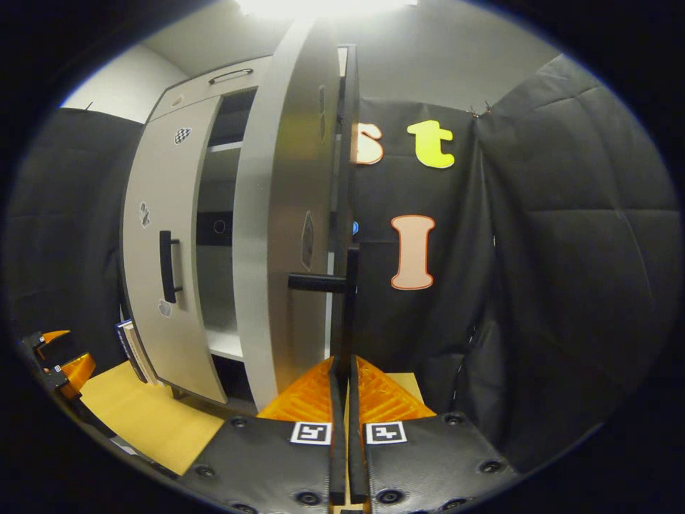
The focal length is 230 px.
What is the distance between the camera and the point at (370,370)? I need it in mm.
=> around 116 millimeters
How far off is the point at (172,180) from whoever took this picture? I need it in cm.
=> around 15.0 centimeters
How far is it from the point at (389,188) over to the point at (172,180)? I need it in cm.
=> around 74.9 centimeters
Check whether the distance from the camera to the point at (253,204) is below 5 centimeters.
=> no
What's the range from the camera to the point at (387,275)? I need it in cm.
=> around 79.6 centimeters
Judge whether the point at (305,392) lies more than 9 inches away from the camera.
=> no
